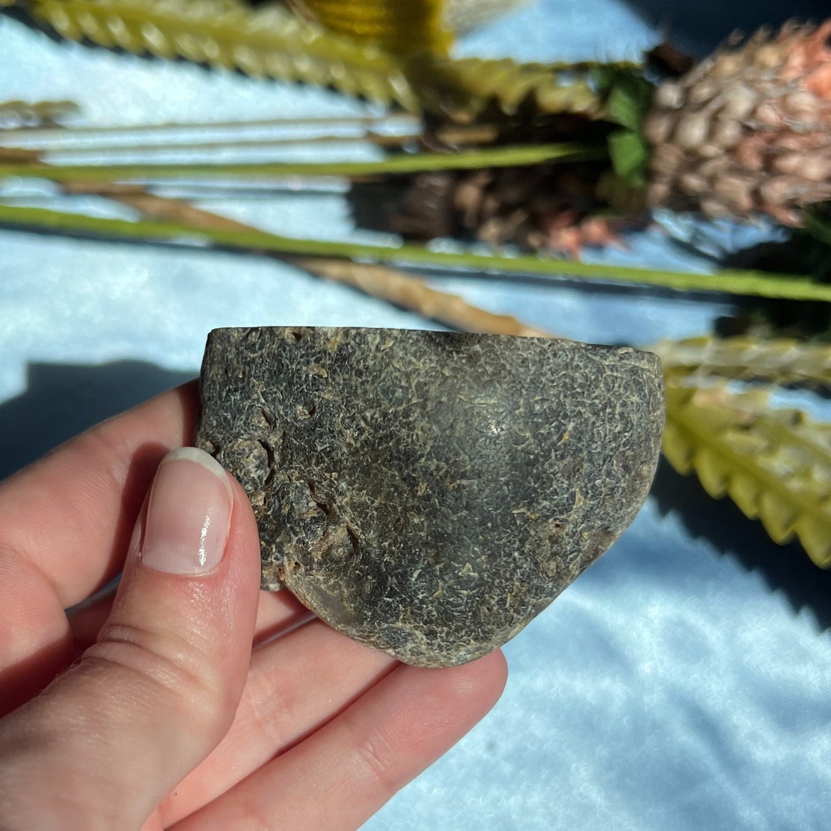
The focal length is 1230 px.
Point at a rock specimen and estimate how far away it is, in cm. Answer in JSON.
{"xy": [429, 474], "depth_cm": 15.9}
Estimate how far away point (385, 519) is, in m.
0.163
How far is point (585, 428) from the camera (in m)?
0.158
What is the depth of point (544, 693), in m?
0.214
